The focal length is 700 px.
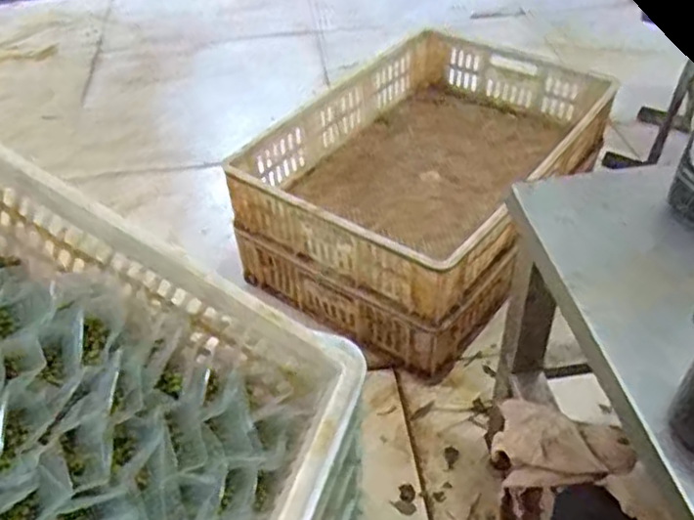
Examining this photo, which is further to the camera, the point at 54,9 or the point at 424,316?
the point at 54,9

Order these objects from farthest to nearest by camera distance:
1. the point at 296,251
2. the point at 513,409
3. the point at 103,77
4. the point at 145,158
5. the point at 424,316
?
the point at 103,77, the point at 145,158, the point at 296,251, the point at 424,316, the point at 513,409

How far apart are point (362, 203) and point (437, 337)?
31.7cm

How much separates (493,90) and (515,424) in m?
0.813

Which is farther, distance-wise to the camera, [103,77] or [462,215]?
[103,77]

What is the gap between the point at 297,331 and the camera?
2.310 ft

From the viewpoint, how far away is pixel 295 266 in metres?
1.106

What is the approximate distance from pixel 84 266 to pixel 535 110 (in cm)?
94.5

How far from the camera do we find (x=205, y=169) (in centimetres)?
148.7

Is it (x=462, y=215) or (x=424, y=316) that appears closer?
(x=424, y=316)

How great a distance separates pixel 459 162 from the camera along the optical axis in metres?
1.308

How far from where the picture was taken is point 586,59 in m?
1.786

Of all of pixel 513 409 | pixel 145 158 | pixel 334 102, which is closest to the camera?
pixel 513 409

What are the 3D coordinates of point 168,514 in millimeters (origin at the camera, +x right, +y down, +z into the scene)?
(-159, 226, 622)

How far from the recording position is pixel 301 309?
1.160m

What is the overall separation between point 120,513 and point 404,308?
20.49 inches

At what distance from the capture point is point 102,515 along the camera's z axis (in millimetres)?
564

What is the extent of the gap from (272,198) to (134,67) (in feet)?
3.923

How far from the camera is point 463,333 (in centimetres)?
110.3

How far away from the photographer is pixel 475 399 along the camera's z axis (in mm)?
1021

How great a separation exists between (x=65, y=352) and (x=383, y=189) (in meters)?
0.707

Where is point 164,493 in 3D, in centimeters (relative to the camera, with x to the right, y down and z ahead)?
(-16.2, 20.7, 62.1)

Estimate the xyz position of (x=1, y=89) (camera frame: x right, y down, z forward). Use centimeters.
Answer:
(-94.0, -46.4, 190.5)
